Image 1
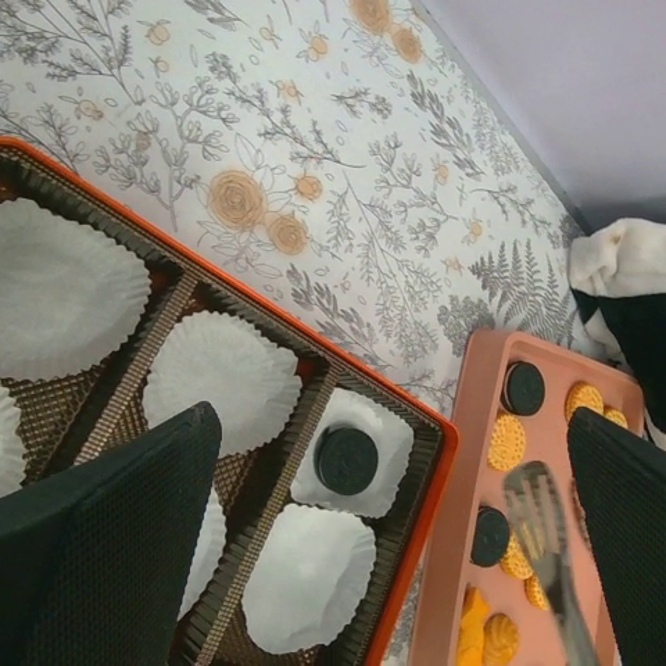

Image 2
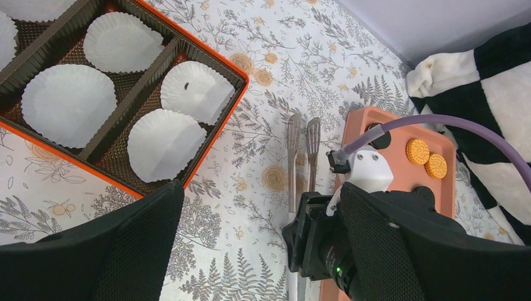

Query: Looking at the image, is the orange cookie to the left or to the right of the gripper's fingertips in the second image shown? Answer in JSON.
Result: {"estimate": "right"}
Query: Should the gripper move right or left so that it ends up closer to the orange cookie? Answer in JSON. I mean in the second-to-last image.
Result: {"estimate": "right"}
